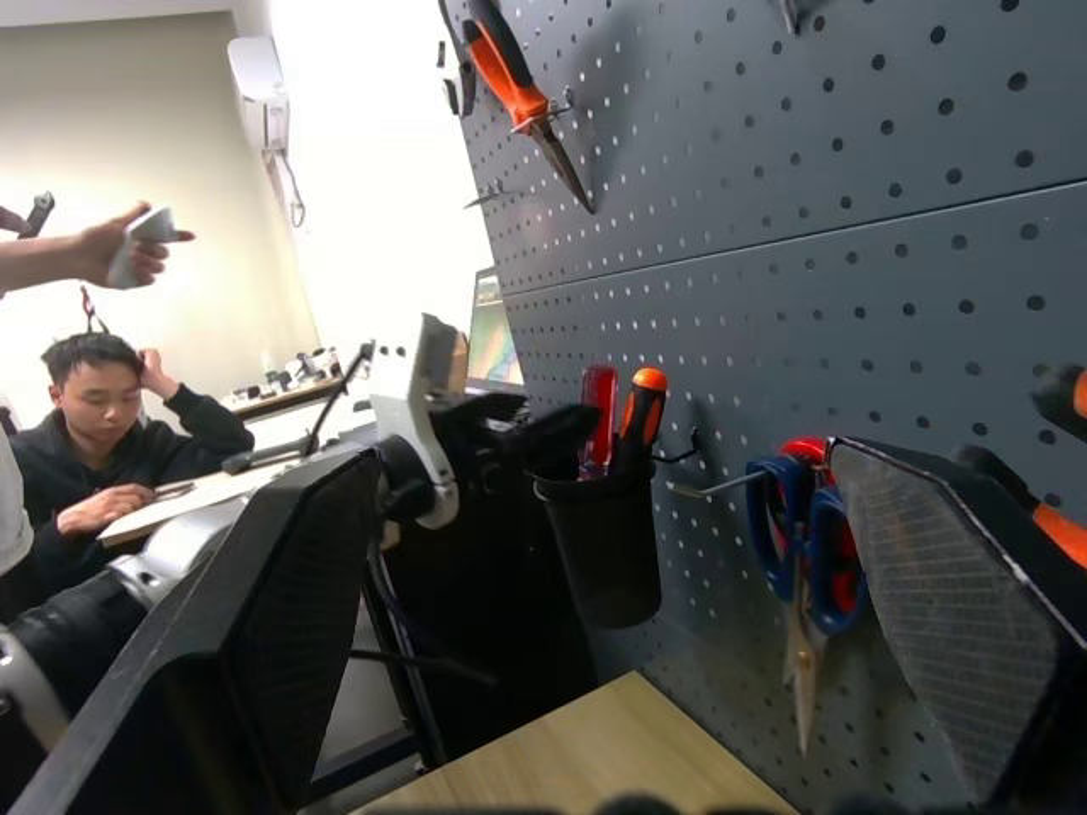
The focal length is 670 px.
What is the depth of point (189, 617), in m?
0.064
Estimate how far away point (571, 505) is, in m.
0.427
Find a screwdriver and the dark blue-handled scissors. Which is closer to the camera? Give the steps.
Screwdriver: pixel (642, 411), depth ≈ 42.8 cm
Dark blue-handled scissors: pixel (805, 550), depth ≈ 33.4 cm
Depths: 33.4 < 42.8
Closer: dark blue-handled scissors
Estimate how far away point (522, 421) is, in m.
0.427
